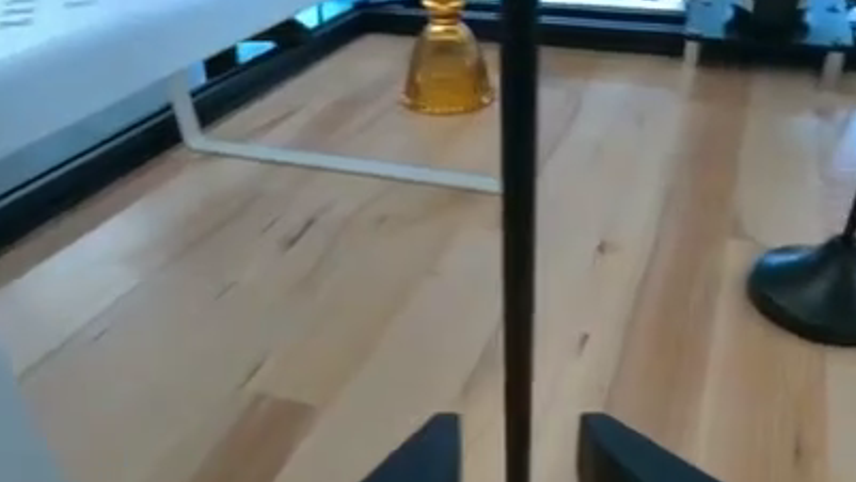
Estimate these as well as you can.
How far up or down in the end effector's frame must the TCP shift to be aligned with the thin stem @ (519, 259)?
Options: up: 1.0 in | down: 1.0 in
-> up: 1.0 in
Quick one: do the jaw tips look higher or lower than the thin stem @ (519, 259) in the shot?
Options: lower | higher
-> lower
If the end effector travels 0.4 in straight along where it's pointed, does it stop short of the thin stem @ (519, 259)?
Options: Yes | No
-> Yes
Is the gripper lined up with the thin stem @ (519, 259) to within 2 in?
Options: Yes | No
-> Yes
